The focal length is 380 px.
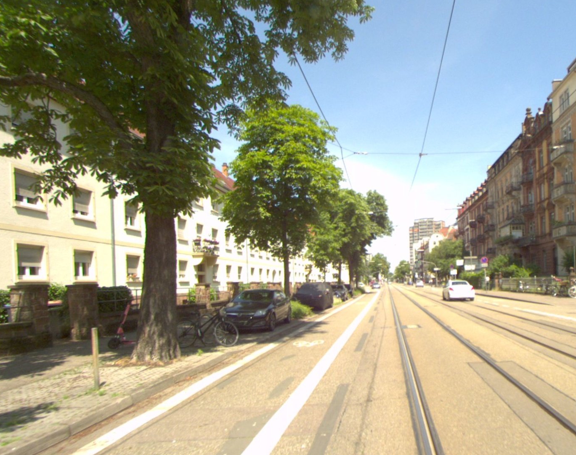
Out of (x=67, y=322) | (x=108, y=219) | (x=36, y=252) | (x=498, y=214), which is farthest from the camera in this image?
(x=498, y=214)

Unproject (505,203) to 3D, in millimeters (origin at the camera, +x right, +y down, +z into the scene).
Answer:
(31420, -3886, 50616)

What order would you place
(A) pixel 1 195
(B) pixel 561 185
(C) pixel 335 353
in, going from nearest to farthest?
(C) pixel 335 353 < (A) pixel 1 195 < (B) pixel 561 185

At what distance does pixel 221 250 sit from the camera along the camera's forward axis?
119 feet

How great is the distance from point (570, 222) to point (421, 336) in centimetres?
2951

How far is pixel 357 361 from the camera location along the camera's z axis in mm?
7556

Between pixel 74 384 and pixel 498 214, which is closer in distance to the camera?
pixel 74 384

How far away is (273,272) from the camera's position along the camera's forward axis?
50.4 meters

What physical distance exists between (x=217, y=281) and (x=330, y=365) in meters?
28.1

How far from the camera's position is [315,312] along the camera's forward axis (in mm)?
21712

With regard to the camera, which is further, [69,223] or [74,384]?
[69,223]

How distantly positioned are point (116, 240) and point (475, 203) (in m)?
63.9

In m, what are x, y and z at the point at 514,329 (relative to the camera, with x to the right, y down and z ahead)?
(6.75, 2.96, 9.96)

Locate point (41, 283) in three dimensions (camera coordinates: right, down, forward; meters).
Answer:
(-9.90, 2.58, 18.97)

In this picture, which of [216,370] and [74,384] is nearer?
[74,384]

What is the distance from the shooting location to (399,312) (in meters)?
17.2

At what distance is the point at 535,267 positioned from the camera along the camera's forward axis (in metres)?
32.6

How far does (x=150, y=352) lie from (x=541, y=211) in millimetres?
42949

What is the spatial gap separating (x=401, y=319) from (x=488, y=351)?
7.21 meters

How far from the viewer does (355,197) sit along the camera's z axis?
3734 centimetres

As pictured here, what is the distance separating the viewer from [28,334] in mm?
10656

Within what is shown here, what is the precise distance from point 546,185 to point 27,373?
4376 centimetres

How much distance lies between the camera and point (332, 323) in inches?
610
